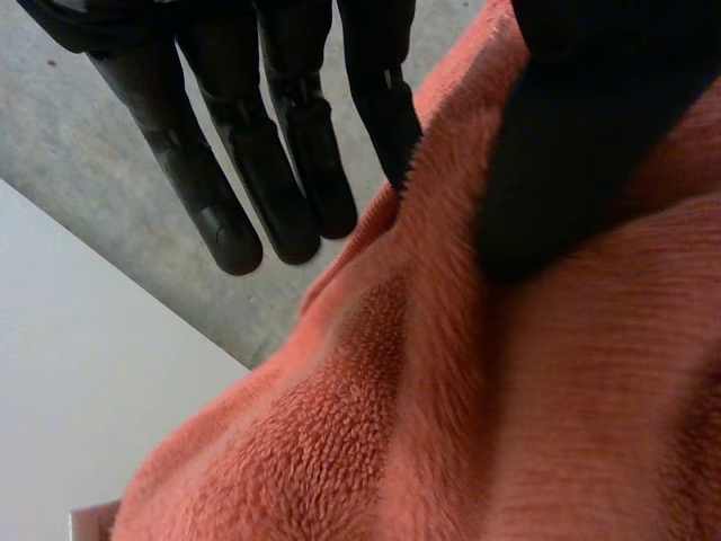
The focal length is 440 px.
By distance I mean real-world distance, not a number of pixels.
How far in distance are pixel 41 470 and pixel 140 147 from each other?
0.982 feet

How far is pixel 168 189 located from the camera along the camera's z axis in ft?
1.436

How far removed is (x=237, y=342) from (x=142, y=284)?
112mm

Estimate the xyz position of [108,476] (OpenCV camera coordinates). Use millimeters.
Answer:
(-213, 170, 368)

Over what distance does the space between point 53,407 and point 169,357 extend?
0.322 ft

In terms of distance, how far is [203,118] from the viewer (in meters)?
0.434

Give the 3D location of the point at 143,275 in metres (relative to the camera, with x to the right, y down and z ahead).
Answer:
(-0.221, 0.001, 0.447)

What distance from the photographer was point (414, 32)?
0.422 meters

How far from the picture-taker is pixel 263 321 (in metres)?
0.450

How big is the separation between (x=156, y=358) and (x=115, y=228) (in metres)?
0.140

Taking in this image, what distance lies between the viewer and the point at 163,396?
40.3cm

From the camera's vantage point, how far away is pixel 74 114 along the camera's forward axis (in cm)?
43.3

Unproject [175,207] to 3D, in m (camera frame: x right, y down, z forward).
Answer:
(-0.186, -0.066, 0.439)

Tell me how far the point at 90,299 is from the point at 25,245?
3.17 inches

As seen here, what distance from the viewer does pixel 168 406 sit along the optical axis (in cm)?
40.1

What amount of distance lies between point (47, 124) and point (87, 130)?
40mm

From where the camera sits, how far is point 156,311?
0.430 metres

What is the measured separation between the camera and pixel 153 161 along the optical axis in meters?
0.436
